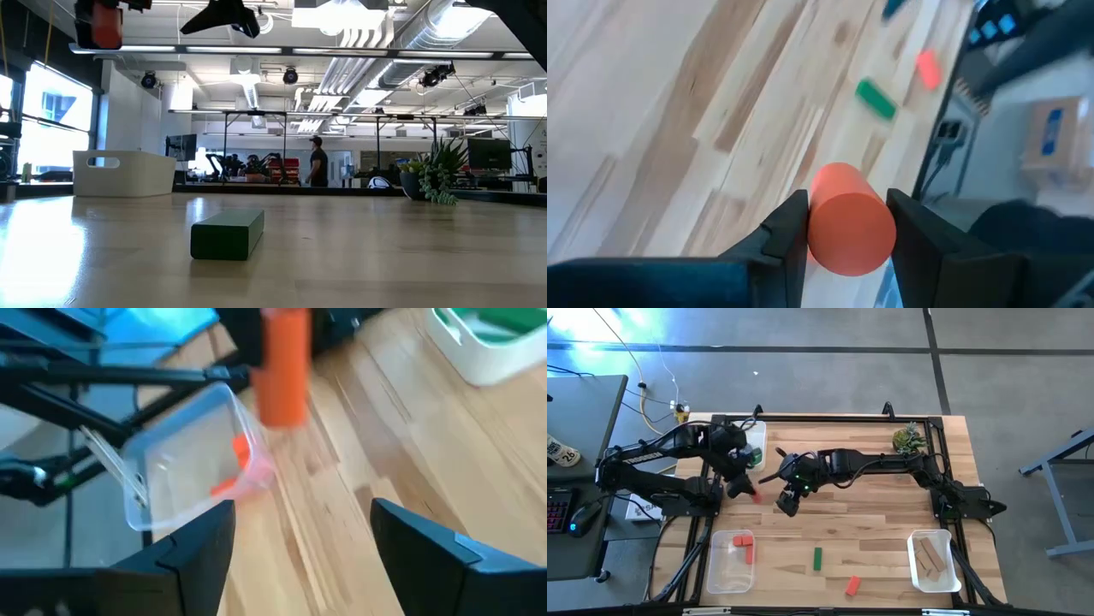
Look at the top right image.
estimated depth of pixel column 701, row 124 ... 298 millimetres
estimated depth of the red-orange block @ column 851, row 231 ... 88 millimetres
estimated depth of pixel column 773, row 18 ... 340 millimetres
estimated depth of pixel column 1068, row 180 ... 2845 millimetres
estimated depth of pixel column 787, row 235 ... 70 millimetres
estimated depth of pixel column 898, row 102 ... 469 millimetres
